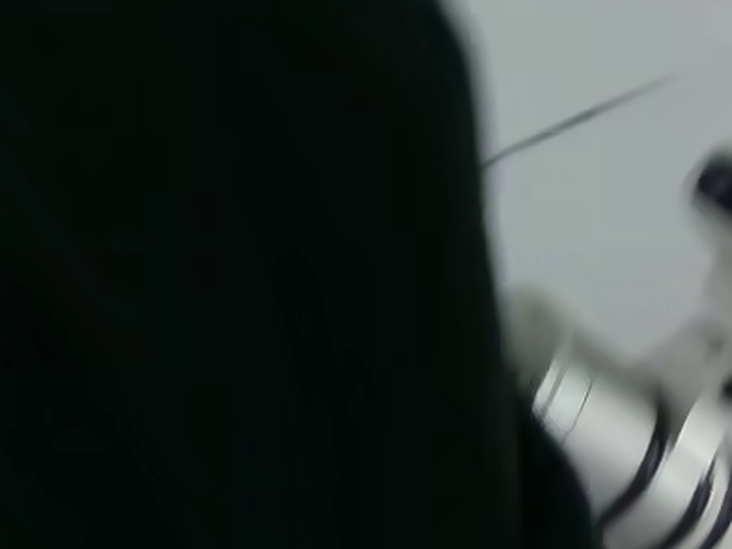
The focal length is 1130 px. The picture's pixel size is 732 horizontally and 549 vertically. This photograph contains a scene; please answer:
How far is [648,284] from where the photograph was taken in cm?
70.1

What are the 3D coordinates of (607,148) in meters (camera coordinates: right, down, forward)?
(0.148, -0.077, 0.698)

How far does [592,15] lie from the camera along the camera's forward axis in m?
0.692

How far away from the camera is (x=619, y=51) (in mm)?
691

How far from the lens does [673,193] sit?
27.18 inches

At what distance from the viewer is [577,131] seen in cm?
70.0

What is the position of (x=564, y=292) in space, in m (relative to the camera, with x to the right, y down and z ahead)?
(0.123, 0.011, 0.711)

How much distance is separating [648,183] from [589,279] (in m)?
0.068

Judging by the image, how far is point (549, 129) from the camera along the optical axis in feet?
2.310

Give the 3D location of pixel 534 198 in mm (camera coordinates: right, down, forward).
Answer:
(105, -47, 709)

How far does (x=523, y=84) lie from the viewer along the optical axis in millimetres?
704

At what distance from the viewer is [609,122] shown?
696mm

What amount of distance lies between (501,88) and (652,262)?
14.1 centimetres

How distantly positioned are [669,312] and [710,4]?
0.609ft

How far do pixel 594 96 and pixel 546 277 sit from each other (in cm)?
11.5

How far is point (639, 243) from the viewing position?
0.700 m
